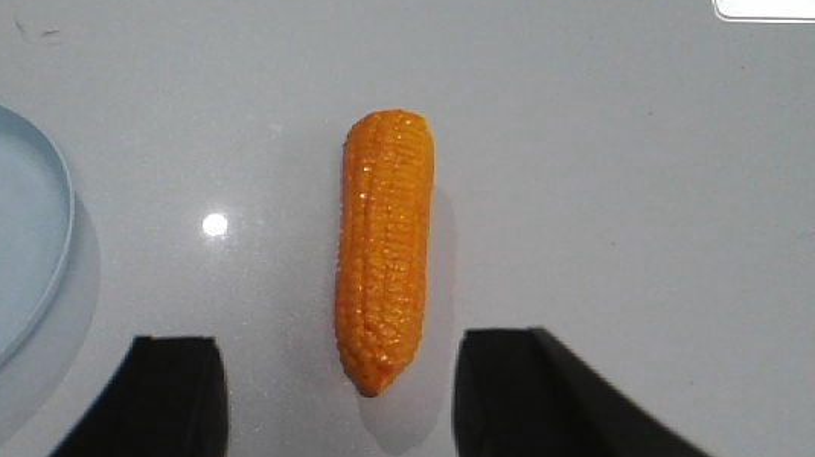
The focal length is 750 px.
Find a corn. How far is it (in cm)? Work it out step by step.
Location: (386, 186)
Edge pixels: (374, 395), (392, 109)
Apparent span = √((392 − 374)² + (395 − 109)²) = 287 px
Physical span ≈ 13.4 cm
Distance = focal length × physical span / apparent span = 750 × 13.4 / 287 = 35.0 cm
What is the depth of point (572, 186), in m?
0.380
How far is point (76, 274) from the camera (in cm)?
36.9
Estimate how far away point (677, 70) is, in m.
0.417
